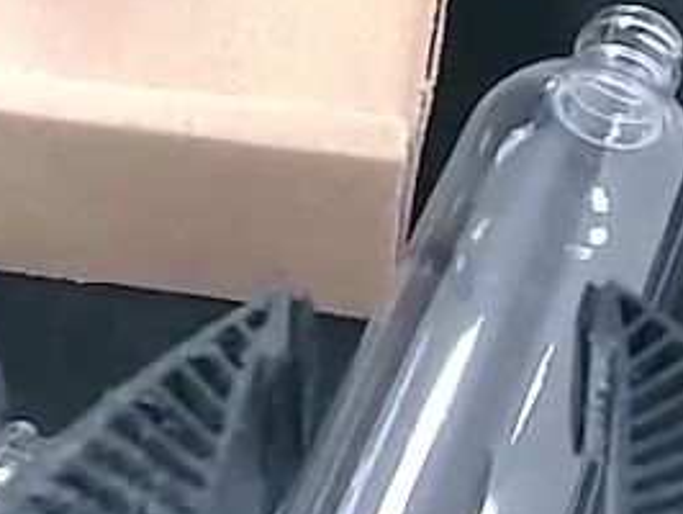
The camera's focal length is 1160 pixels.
<question>Is it more than 12 in from the camera to the open-necked bottle @ x=519, y=343? (Y/N)</question>
<answer>N</answer>
<question>distance the open-necked bottle @ x=519, y=343 and the spot at x=463, y=258
(Unit: inches)</question>
<answer>0.6</answer>
<question>Is the spot at x=29, y=93 farther from the camera than the spot at x=627, y=322, or is it the other way around?</question>
<answer>spot at x=29, y=93</answer>
<question>Find the distance between the spot at x=150, y=451 and the spot at x=355, y=186. (Unit: inches)</question>
<answer>2.2</answer>
<question>What's the distance from my viewpoint to the spot at x=463, y=258 (inches)?</question>
<answer>6.7</answer>
<question>How far would I have to move to get from the spot at x=29, y=93 to the spot at x=224, y=155 in a straight line (inches)?</question>
<answer>1.0</answer>
